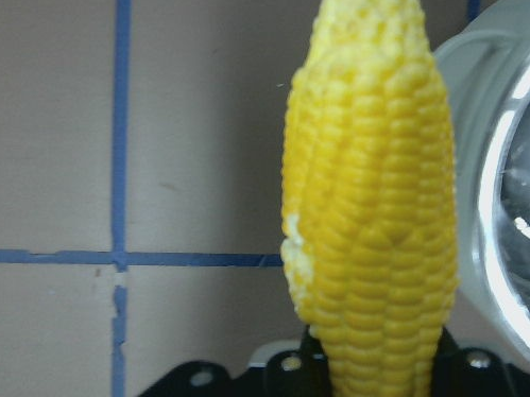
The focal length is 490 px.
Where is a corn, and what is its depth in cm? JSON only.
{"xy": [371, 248], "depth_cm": 11.0}
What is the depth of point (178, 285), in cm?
36.8
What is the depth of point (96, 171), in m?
0.349
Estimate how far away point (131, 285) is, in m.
0.364
